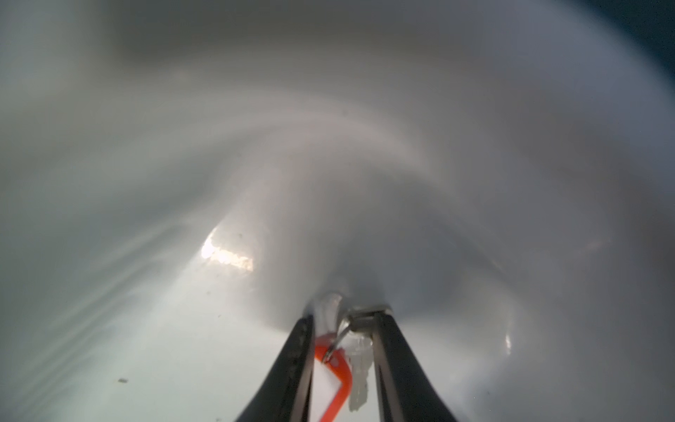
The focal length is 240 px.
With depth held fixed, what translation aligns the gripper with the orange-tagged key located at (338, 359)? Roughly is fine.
0 millimeters right and 4 millimeters down, roughly.
